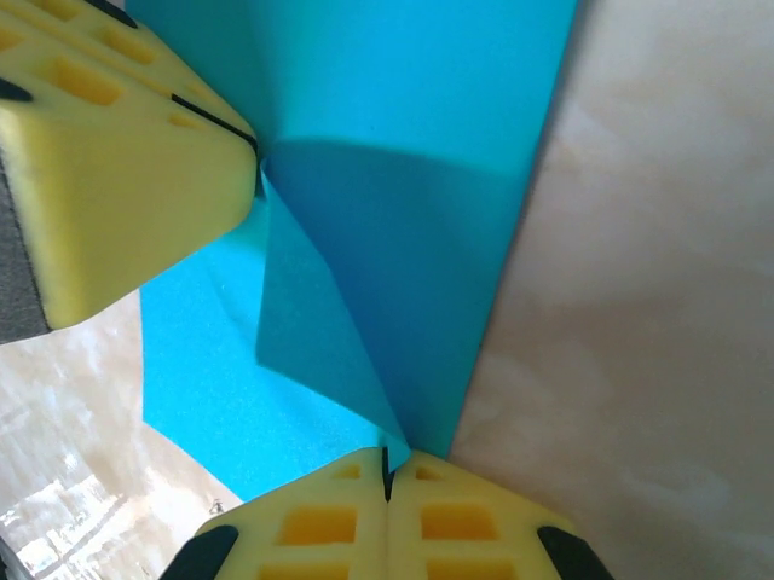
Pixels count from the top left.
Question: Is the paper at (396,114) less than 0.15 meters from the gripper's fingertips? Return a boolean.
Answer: True

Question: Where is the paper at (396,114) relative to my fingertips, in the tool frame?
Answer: Right 0.001 meters / up 0.066 meters / forward 0.011 meters

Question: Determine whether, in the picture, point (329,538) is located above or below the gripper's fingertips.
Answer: Below

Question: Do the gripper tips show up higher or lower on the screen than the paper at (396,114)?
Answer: Lower

